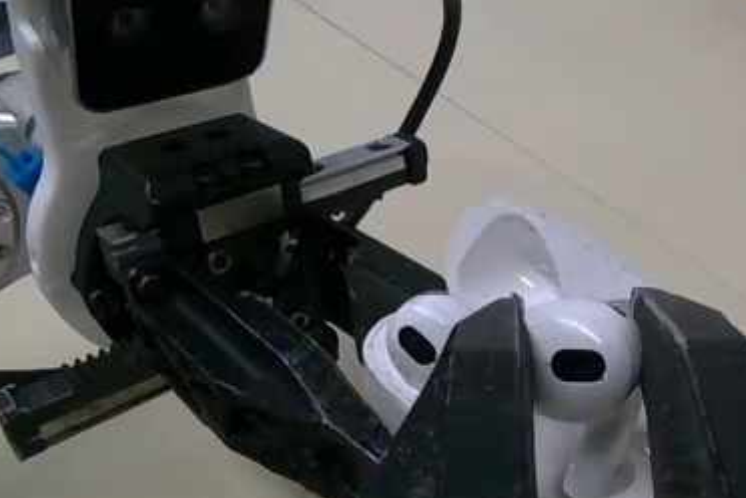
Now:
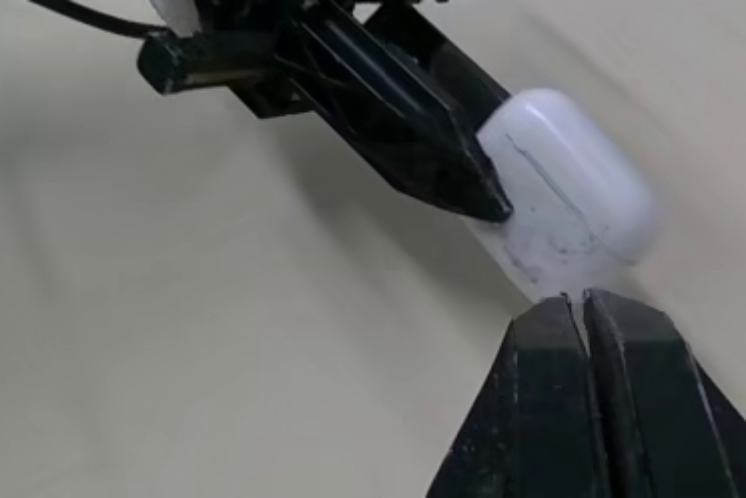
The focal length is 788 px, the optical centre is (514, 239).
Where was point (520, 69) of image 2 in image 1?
hidden
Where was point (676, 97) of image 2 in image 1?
hidden
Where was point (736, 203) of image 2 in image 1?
out of view
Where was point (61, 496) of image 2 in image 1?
out of view
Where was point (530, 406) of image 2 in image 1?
on the gripper
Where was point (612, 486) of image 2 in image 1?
on the gripper
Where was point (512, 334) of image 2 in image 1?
on the gripper
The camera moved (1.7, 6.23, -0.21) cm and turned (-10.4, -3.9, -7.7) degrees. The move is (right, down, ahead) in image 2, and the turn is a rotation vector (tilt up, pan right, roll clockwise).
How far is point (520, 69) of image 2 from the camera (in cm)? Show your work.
Match in image 1: hidden, so can't triangulate
Depth by eye: about 33.1 cm
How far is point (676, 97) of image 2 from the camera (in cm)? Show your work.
Match in image 1: hidden, so can't triangulate
Depth by eye: about 32.2 cm
